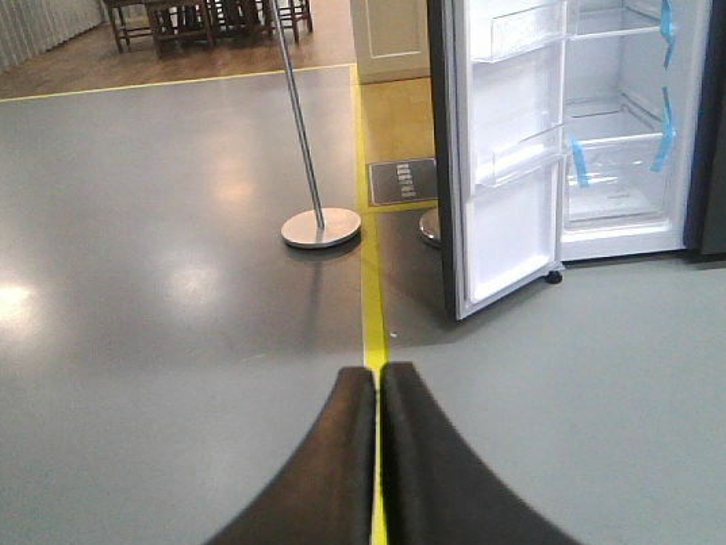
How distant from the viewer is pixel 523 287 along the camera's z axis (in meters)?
1.782

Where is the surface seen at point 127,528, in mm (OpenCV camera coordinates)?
(-431, 468, 1266)

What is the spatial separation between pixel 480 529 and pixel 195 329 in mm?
1812

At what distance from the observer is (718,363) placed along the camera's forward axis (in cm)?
143.8

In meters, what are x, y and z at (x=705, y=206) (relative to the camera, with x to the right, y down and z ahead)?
(0.876, -0.170, 1.702)

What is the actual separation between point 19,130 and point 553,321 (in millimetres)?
3496

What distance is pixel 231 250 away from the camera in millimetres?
2209

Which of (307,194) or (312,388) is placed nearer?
(312,388)

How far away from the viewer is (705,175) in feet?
5.497

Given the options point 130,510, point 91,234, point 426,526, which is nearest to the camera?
point 426,526

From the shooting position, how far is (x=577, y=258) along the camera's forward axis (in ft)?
6.018

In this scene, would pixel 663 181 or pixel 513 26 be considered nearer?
pixel 513 26

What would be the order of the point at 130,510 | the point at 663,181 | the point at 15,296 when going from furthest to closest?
the point at 15,296, the point at 663,181, the point at 130,510

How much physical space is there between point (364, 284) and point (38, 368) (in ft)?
2.868

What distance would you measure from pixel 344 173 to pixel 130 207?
2.799ft

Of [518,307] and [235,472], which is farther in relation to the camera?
[518,307]

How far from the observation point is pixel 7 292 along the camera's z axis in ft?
7.072

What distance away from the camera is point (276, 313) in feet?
6.012

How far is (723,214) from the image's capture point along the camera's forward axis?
5.570 feet

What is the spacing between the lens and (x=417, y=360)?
5.172 feet

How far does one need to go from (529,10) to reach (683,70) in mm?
542

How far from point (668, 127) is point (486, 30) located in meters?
0.688

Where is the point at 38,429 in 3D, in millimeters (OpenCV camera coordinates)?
(-728, 351, 1544)
